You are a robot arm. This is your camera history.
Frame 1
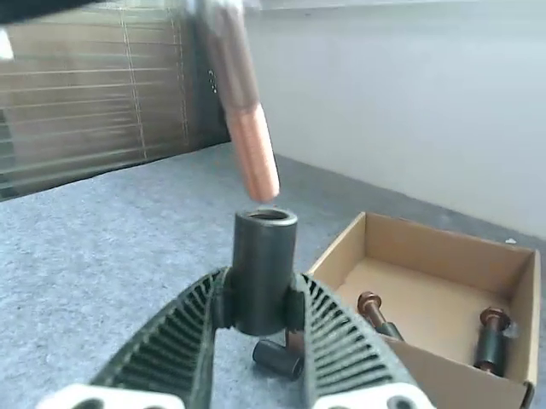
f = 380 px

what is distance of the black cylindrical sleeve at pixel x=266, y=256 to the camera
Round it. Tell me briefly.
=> Approximately 10 cm.
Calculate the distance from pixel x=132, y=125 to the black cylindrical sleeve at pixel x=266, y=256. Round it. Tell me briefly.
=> Around 66 cm.
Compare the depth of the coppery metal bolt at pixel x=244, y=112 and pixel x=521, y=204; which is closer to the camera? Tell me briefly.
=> The coppery metal bolt at pixel x=244, y=112 is nearer the lens.
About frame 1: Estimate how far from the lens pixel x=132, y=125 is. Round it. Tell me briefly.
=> 69 cm.
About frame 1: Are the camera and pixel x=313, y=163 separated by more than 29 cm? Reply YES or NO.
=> YES.
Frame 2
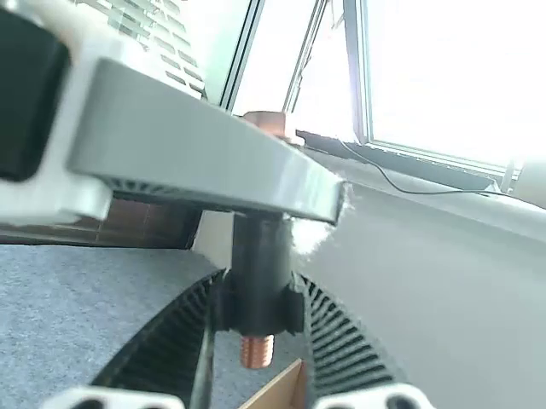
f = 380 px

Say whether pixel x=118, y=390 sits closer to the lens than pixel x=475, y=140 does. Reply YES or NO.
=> YES.
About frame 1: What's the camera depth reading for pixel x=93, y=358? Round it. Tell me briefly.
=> 29 cm or so.
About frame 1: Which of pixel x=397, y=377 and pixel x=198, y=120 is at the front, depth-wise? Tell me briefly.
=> Pixel x=397, y=377, it seems.
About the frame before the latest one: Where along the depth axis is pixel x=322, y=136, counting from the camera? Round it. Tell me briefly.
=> 62 cm.
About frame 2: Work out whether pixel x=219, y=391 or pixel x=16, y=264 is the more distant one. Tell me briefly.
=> Pixel x=16, y=264 lies farther out.
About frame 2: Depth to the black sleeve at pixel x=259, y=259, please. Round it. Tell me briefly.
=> 11 cm, roughly.
